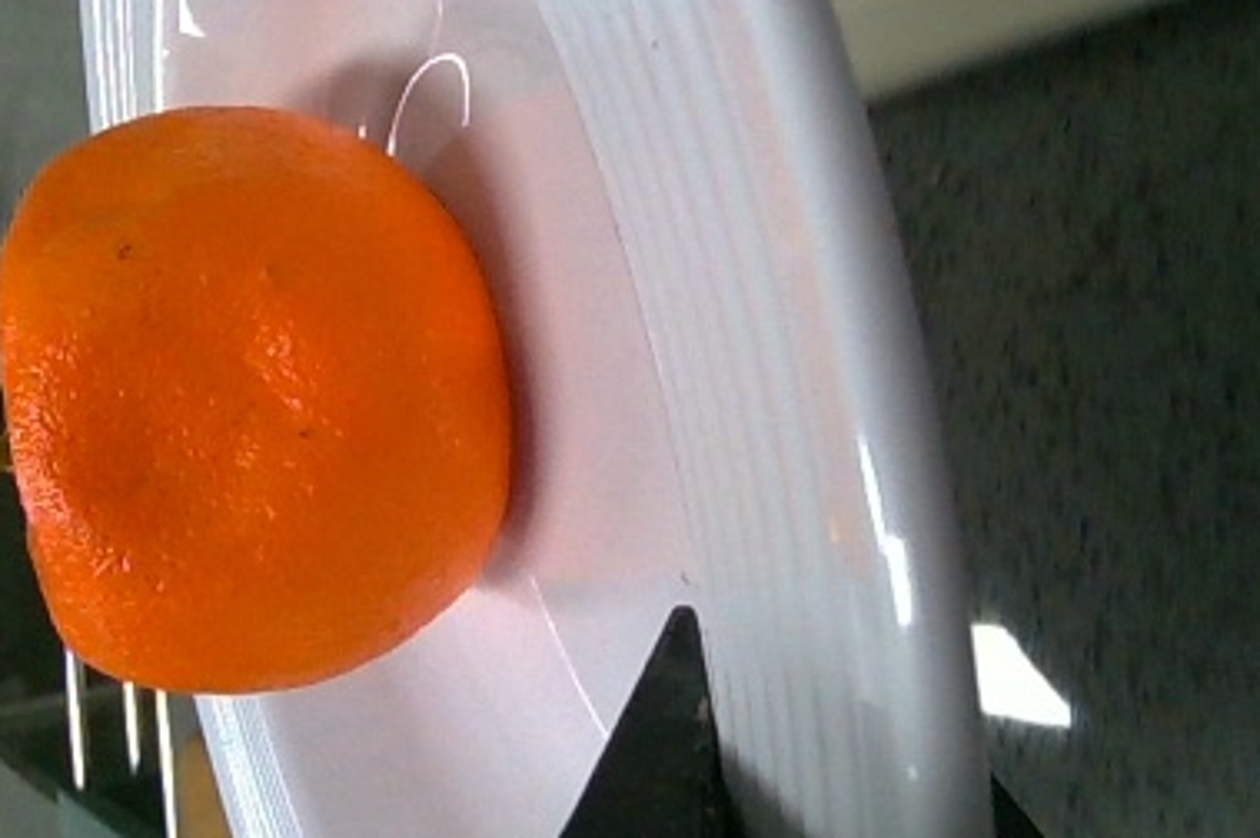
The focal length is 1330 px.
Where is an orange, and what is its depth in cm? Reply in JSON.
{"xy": [254, 370], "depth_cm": 14.2}
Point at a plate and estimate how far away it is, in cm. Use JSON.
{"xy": [606, 104], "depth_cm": 7.8}
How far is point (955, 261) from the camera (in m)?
0.23
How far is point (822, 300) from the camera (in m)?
0.06
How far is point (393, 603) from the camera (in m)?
0.16
